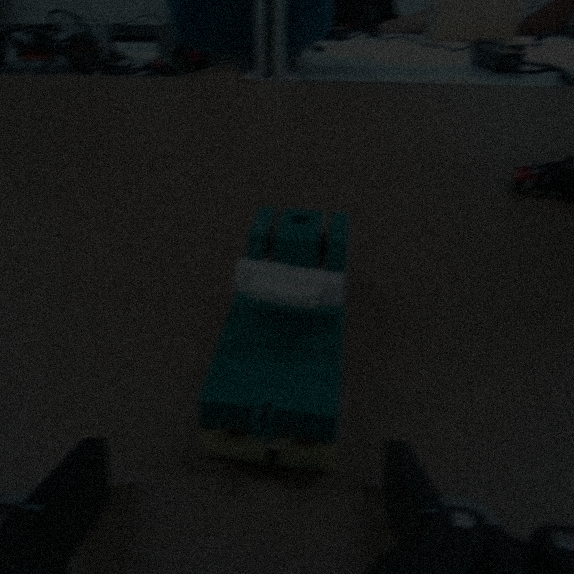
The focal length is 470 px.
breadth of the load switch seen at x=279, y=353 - 4.2 centimeters
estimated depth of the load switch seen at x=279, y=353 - 15.6 centimeters
